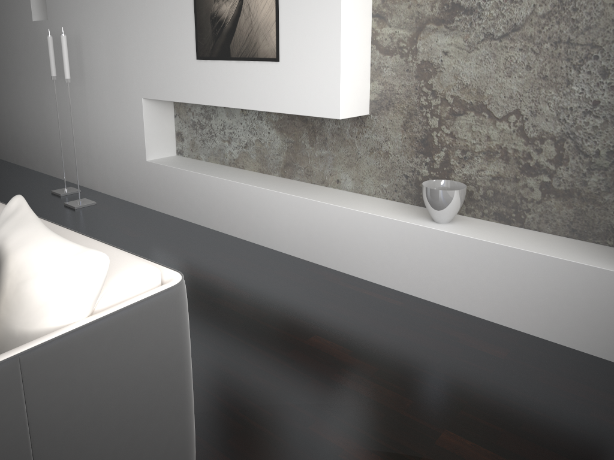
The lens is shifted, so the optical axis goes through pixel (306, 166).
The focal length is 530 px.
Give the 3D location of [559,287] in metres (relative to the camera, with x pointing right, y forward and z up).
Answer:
(1.07, 2.23, -0.51)

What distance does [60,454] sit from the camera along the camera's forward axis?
1.14 metres

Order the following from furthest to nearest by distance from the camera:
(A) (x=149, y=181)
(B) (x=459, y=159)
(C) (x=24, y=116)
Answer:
(C) (x=24, y=116), (A) (x=149, y=181), (B) (x=459, y=159)

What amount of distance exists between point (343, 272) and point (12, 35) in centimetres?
431

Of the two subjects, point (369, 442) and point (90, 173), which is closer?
point (369, 442)

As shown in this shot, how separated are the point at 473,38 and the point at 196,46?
179 centimetres

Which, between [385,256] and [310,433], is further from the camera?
[385,256]

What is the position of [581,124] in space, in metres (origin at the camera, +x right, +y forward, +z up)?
(1.21, 2.33, 0.18)

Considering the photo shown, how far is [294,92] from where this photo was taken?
3.00 m

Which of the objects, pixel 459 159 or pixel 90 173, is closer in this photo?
pixel 459 159

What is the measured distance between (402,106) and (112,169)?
106 inches

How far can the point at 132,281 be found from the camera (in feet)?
4.29

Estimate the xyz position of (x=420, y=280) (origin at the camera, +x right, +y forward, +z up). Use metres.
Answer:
(0.58, 2.67, -0.57)

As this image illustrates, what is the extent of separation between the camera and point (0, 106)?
5.75 metres

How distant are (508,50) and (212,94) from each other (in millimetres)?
1851

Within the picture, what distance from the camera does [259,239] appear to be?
134 inches

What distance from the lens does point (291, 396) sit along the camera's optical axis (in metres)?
1.94

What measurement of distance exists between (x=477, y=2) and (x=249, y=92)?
1.41m

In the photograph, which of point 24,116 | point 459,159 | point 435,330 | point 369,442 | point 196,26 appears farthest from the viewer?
point 24,116

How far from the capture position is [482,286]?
2.46 meters

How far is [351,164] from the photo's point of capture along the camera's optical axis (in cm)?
318

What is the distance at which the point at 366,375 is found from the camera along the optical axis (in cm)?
206

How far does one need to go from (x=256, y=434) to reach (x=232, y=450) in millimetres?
100
